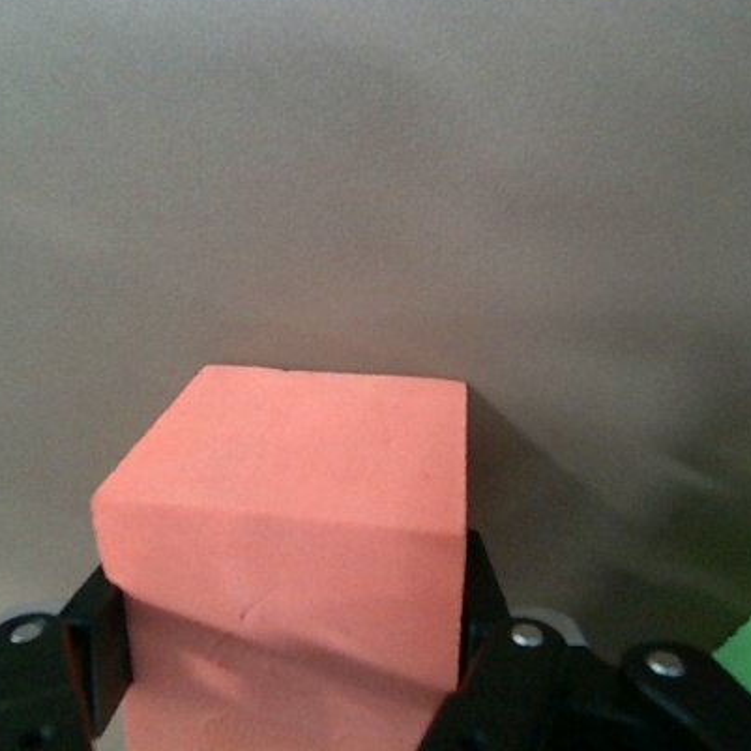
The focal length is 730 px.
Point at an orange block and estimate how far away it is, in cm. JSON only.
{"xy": [281, 525], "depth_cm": 11.2}
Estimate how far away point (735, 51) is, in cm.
13.5
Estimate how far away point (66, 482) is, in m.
0.191
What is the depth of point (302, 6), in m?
0.146
